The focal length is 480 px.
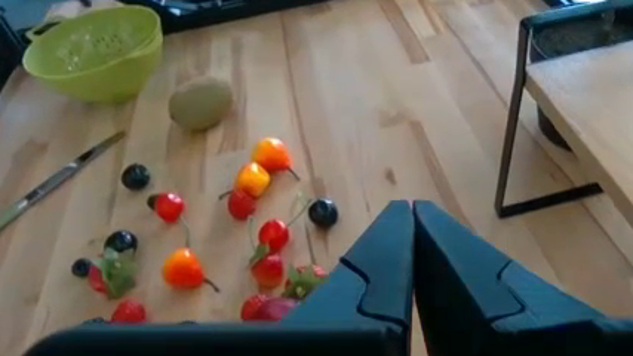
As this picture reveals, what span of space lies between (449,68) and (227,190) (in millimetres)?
278

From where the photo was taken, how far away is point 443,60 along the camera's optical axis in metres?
0.55

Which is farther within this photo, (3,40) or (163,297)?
(3,40)

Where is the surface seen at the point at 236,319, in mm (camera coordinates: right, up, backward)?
(-58, -104, -374)

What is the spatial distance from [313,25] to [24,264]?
42.1 cm

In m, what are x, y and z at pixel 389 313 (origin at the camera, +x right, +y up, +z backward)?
(0.009, -0.017, -0.061)

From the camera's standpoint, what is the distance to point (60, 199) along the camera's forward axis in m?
0.50

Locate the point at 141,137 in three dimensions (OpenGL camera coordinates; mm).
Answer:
(-187, 45, -546)

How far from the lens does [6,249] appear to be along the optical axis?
1.531 ft

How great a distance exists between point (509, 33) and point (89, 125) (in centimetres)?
50.5

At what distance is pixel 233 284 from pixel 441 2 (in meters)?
0.47

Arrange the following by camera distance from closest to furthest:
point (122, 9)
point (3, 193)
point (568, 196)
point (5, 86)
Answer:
point (568, 196)
point (3, 193)
point (122, 9)
point (5, 86)

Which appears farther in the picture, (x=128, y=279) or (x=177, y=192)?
(x=177, y=192)

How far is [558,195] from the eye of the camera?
15.33 inches

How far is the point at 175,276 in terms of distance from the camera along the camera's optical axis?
0.39m

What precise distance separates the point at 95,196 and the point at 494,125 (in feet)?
1.29

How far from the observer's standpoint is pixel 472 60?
0.54 metres

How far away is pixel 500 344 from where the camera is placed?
0.172 ft

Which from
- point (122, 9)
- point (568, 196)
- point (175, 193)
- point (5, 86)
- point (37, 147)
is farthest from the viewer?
point (5, 86)

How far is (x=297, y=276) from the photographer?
35.2 cm

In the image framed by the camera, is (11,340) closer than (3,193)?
Yes

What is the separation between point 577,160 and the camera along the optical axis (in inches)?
16.15
